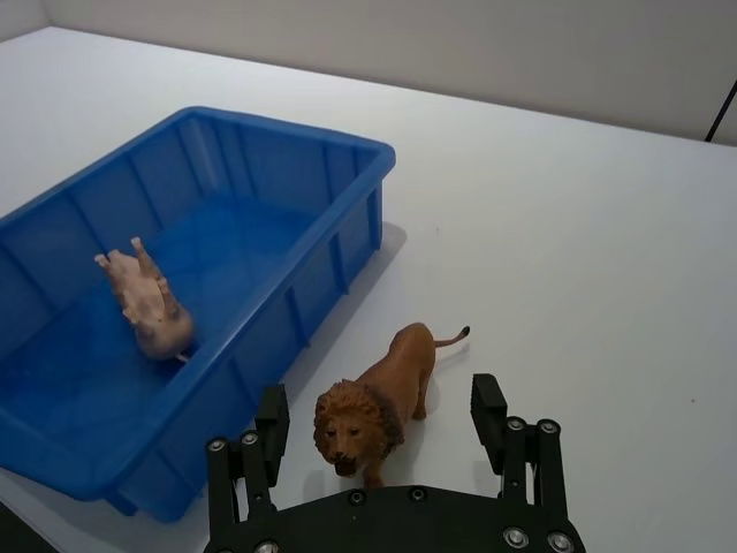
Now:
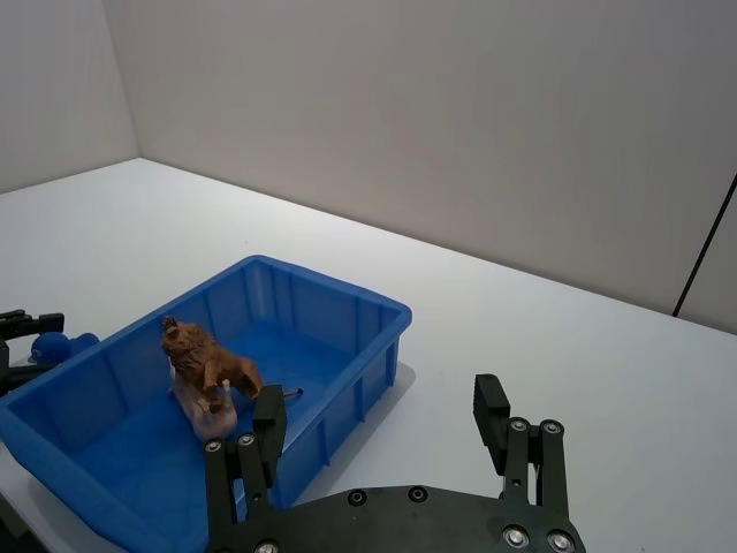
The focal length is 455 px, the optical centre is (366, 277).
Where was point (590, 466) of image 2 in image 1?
[621, 315]
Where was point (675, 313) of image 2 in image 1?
[708, 138]
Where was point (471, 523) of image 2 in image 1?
on the gripper
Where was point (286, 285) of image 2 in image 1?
[235, 141]
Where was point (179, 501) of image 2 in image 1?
[130, 406]
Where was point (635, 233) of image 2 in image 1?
[667, 37]
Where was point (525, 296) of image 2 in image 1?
[529, 137]
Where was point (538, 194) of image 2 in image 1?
[543, 0]
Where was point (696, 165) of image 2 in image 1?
out of view
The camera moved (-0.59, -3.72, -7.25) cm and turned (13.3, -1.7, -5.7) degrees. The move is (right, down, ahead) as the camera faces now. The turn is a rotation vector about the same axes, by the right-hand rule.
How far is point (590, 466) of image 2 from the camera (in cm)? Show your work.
Same point in image 1: (621, 315)
Lens distortion: small
With the camera's turn undone = (621, 315) rotated by (-13.3, 1.7, 5.7) degrees = (643, 456)
Disparity in x = 643 - 590 = 53 px
Pixels from centre = 643 - 366 = 277 px
Depth = (focal length * move right - pixels from centre * move ahead) / disparity = (455 * (-0.59) - 277 * (-7.25)) / 53 = (-268.45 - (-2008.25)) / 53 = 1739.8 / 53 = 32.8 cm
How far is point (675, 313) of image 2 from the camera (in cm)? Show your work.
Same point in image 1: (708, 138)
Lens distortion: small
With the camera's turn undone = (708, 138) rotated by (-13.3, 1.7, 5.7) degrees = (724, 280)
Disparity in x = 724 - 675 = 49 px
Pixels from centre = 724 - 366 = 358 px
Depth = (focal length * move right - pixels from centre * move ahead) / disparity = (455 * (-0.59) - 358 * (-7.25)) / 49 = (-268.45 - (-2595.5)) / 49 = 2327.05 / 49 = 47.5 cm
